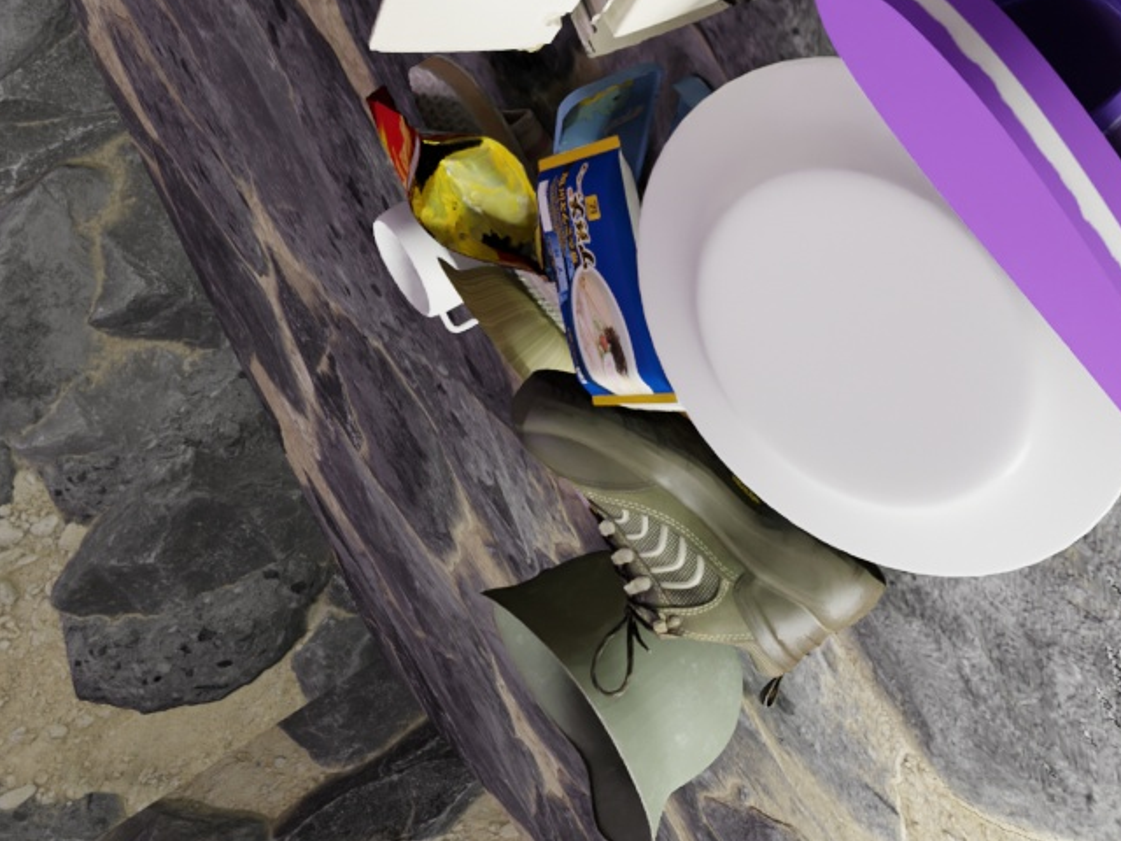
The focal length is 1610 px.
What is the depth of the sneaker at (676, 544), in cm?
92.9
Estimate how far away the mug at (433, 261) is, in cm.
128.5
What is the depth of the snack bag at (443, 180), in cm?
98.9
